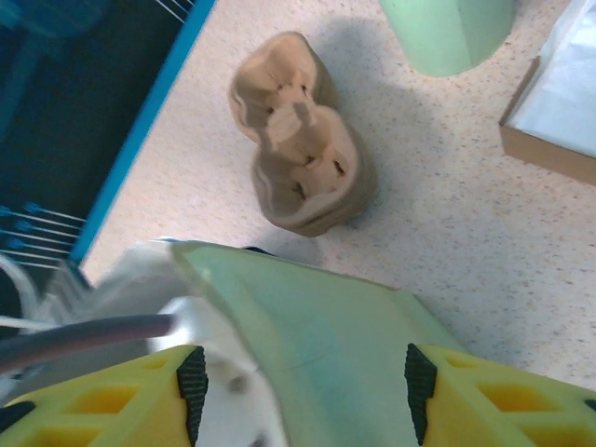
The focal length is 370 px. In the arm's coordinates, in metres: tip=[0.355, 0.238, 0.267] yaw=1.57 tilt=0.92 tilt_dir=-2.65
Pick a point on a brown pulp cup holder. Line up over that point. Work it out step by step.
Brown pulp cup holder: pixel (303, 158)
Spot straight below the gripper: (467, 349)
Gap right in the picture: about -0.122 m
Gap up in the picture: about 0.186 m
Picture right, in the arm's axes = (cos(yaw), sin(yaw)) = (cos(1.57), sin(1.57)) = (0.001, 1.000)
Picture up, in the arm's axes = (-sin(yaw), cos(yaw)) = (-1.000, 0.001)
Move = gap right * picture right + gap up * picture up = -0.122 * (0.001, 1.000) + 0.186 * (-1.000, 0.001) = (-0.186, -0.122) m
Target = tip + move = (0.355, 0.238) + (-0.186, -0.122) = (0.169, 0.116) m
Length of the move = sqrt((-0.186)^2 + (-0.122)^2) = 0.222 m
Lined up already (within 0.02 m)? 0.222 >= 0.02, so no
